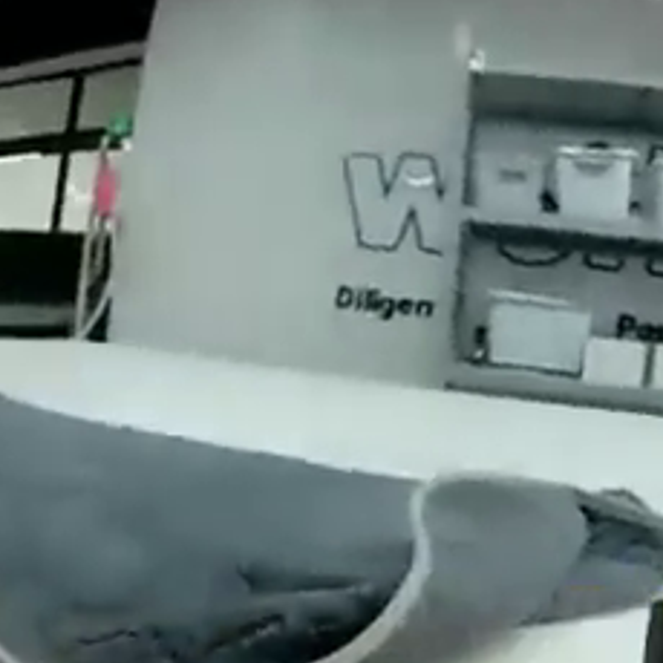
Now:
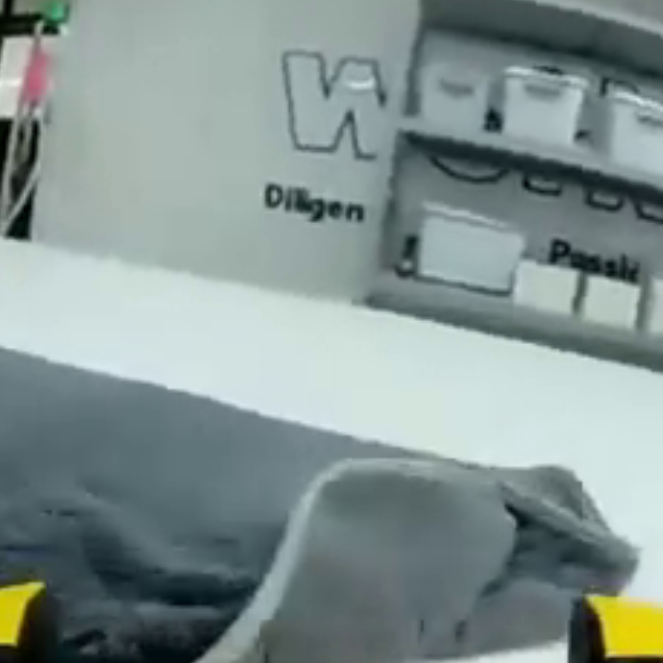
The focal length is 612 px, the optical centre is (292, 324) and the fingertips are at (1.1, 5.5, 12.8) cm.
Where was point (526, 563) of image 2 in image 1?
[596, 548]
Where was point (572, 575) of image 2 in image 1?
[636, 552]
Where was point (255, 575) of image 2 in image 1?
[394, 566]
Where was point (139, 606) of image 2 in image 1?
[302, 594]
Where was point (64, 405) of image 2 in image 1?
[176, 462]
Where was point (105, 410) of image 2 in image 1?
[209, 463]
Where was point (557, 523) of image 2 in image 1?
[622, 514]
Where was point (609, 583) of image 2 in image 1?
out of view
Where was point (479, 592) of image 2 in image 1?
[551, 576]
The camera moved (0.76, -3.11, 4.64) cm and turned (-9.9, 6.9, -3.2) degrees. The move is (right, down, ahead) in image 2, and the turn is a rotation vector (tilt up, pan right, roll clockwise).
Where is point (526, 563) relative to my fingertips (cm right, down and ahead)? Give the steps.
Same point in image 1: (596, 548)
Lens distortion: too large to triangulate
Depth ≈ 24.0 cm
Right of the camera ≈ 10.3 cm
Down from the camera ≈ 10.5 cm
From the fingertips = (right, down, depth) - fingertips = (10.3, 10.5, 24.0) - (1.1, 5.5, 12.8) = (9.2, 5.0, 11.2) cm
Would closing now pinch that exact spot? no
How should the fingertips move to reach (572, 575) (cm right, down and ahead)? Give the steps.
Same point in image 1: (636, 552)
Lens distortion: too large to triangulate
Depth ≈ 23.6 cm
Right of the camera ≈ 12.5 cm
Down from the camera ≈ 11.2 cm
From the fingertips = (right, down, depth) - fingertips = (12.5, 11.2, 23.6) - (1.1, 5.5, 12.8) = (11.4, 5.7, 10.8) cm
Would closing now pinch that exact spot? no
